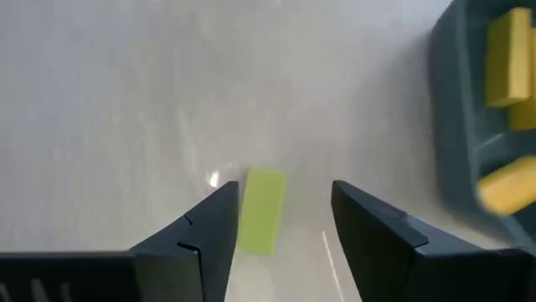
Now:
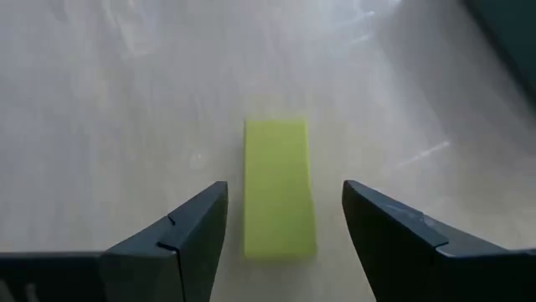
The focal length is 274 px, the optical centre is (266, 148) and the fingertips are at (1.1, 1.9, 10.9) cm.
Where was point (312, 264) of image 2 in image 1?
[271, 257]
